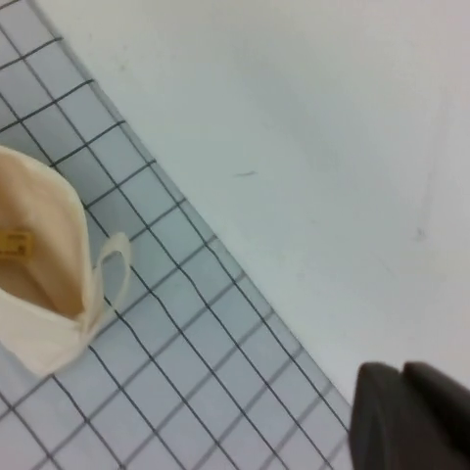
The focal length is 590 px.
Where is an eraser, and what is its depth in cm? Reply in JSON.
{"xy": [10, 246], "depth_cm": 46.8}
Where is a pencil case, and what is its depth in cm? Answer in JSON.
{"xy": [38, 324], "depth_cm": 38.7}
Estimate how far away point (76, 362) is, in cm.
49.3
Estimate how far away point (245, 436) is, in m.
0.546
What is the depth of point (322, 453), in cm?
58.0
